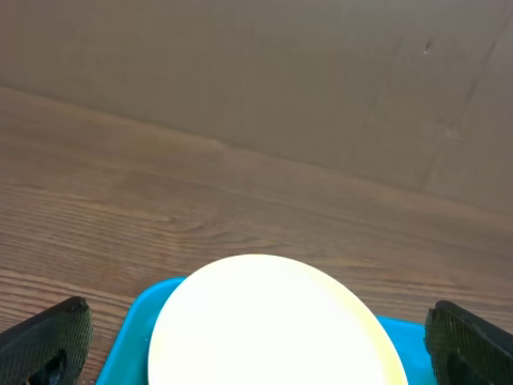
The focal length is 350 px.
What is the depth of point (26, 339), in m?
0.069
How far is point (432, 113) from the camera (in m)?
0.585
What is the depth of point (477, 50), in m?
0.536
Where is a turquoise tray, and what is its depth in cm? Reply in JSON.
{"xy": [126, 365], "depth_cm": 23.6}
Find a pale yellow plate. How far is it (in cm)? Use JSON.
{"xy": [264, 324], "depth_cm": 28.9}
